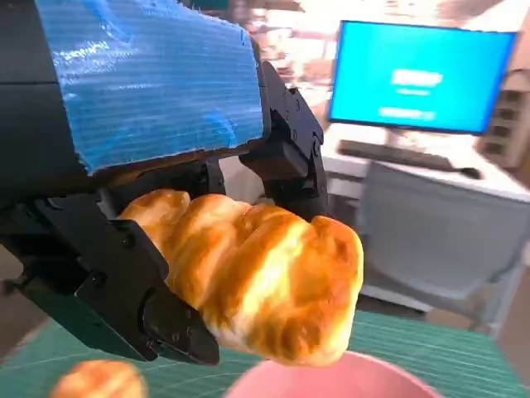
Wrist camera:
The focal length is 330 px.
Q: I need the width of the monitor.
A: 32.0 cm
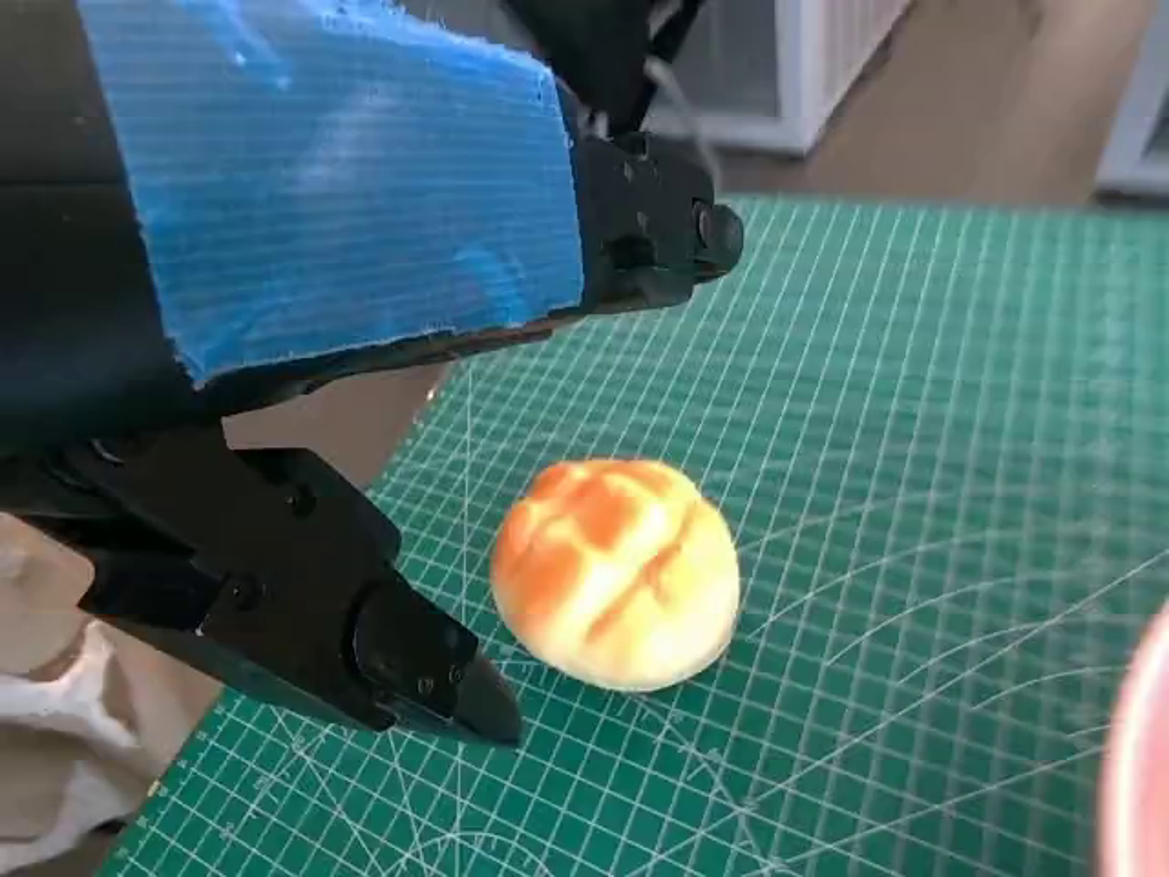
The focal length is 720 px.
Q: I need the width of the round bun.
A: 7.4 cm
